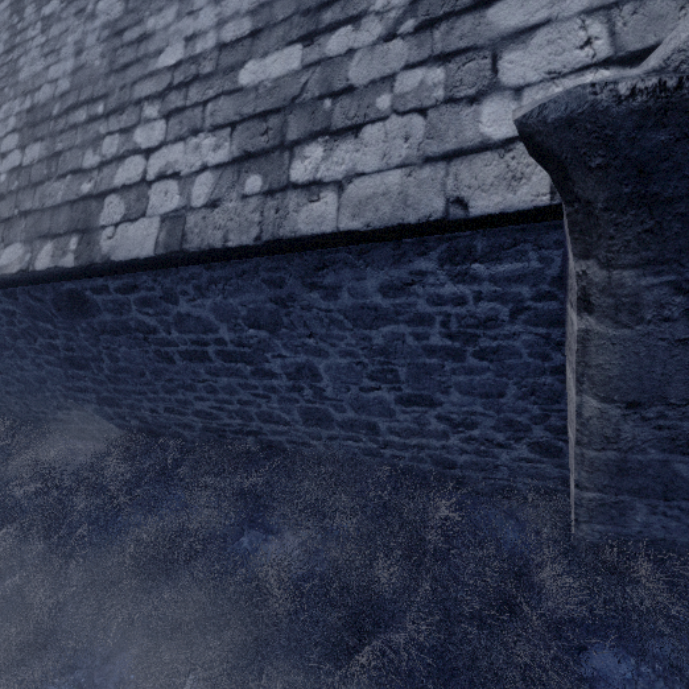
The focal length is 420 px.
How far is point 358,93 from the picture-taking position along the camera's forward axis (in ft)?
8.38

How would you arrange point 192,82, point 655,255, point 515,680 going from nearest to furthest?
1. point 655,255
2. point 515,680
3. point 192,82

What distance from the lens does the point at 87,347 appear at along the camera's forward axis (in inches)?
184

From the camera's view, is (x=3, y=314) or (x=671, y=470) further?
(x=3, y=314)

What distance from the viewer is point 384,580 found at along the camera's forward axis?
11.0 feet

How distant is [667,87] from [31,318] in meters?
5.74

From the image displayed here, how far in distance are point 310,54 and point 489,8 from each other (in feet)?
3.76

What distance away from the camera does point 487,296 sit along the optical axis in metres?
2.66

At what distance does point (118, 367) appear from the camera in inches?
186

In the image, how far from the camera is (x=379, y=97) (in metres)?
2.49

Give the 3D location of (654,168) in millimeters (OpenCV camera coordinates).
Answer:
(1161, -665, 1590)

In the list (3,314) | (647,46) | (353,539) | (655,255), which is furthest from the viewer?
(3,314)

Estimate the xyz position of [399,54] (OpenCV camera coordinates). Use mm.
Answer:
(330, -1752, 2468)

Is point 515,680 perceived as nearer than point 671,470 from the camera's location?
No

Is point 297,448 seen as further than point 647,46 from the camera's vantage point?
Yes

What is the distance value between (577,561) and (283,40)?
421 cm

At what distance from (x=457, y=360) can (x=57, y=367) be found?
16.2 feet

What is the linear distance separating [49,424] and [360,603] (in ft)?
18.6

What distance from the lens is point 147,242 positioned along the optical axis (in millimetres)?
3152

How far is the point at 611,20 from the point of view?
1998 millimetres

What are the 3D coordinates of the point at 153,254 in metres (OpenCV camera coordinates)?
(-1.44, -0.69, 3.10)

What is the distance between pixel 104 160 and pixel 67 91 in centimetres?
120

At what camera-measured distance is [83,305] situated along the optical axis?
165 inches
